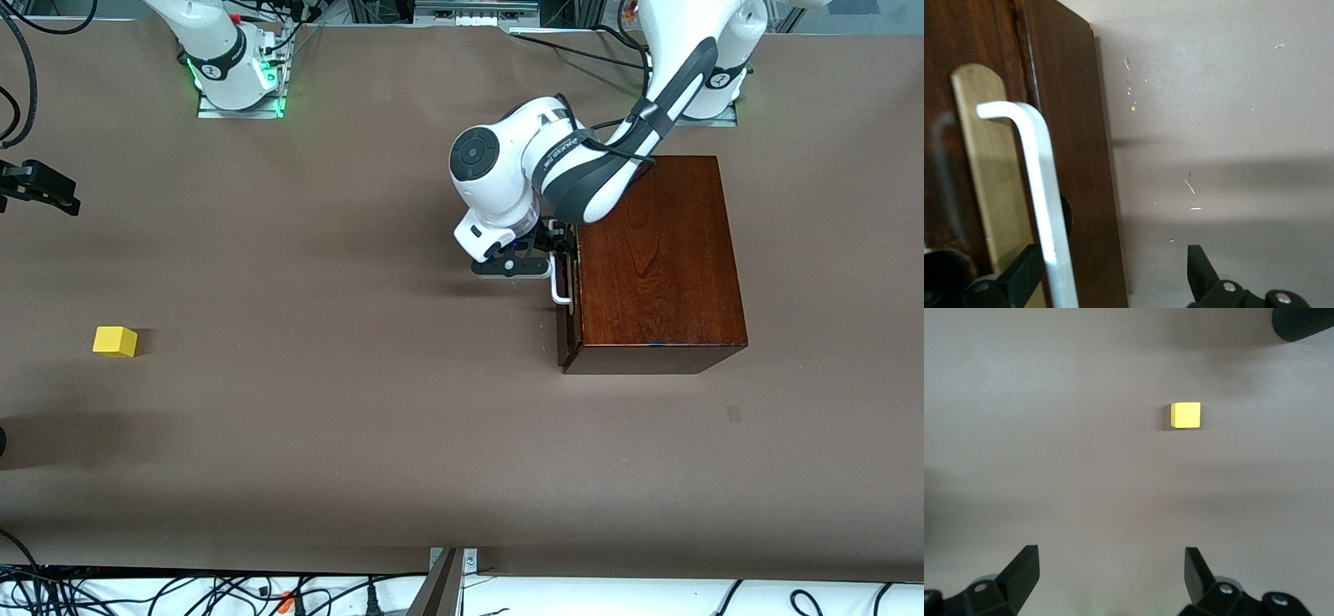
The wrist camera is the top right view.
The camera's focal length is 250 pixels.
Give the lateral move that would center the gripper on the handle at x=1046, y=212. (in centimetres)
Approximately 3.2 centimetres to the left.
